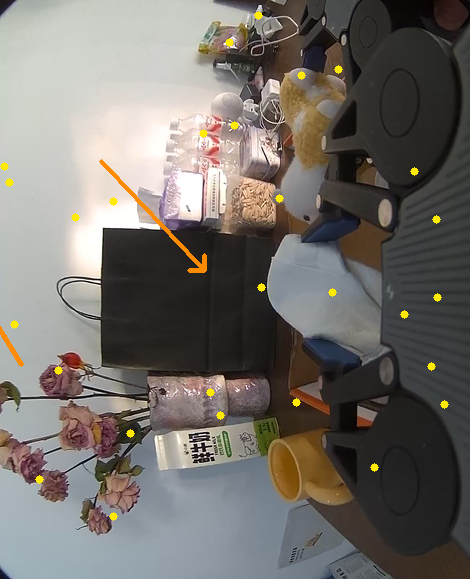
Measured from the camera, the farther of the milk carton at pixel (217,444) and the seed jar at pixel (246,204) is the seed jar.
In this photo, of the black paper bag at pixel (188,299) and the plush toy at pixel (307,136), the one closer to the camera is the plush toy.
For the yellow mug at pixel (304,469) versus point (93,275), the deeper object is point (93,275).
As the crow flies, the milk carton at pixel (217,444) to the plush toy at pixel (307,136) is 46.8 cm.
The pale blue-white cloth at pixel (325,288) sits 13.1 cm from the camera.
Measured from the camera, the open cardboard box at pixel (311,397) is 26.8 cm away.
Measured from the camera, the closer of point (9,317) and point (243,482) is point (9,317).
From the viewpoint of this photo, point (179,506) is 55.4 cm away.
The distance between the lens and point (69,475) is 46.3 cm.
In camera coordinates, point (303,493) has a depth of 24.8 cm.
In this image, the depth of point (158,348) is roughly 45.4 cm.
